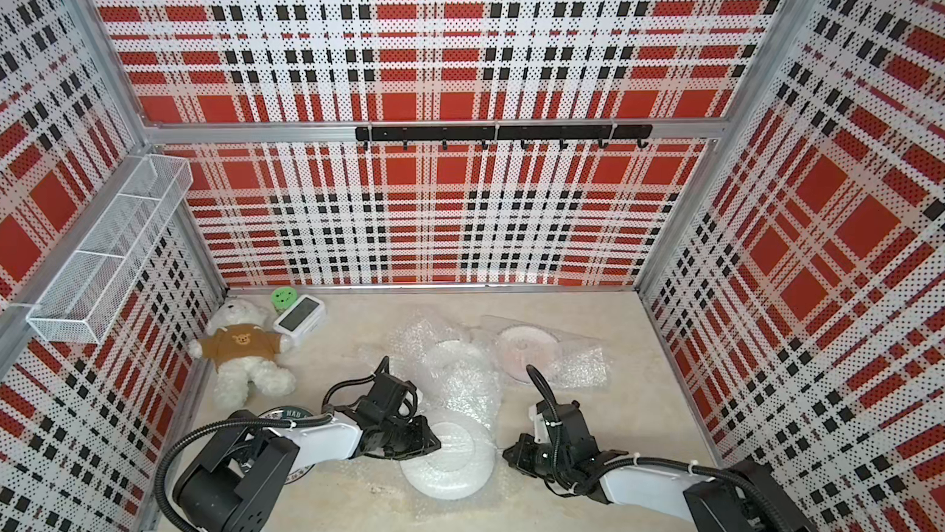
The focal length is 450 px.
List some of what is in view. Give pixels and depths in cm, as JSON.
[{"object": "white green small device", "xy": [295, 323], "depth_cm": 110.0}, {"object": "beige teddy bear", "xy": [246, 351], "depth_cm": 102.4}, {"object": "black hook rail", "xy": [444, 136], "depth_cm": 90.1}]
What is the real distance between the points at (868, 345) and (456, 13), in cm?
82.8
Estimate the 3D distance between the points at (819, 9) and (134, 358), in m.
1.38
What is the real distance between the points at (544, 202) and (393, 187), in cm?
36.8
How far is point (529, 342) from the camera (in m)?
1.10
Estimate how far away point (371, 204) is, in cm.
108.7
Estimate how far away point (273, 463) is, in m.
0.48
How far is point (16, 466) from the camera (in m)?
0.63
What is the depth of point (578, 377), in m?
1.00
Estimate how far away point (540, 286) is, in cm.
128.8
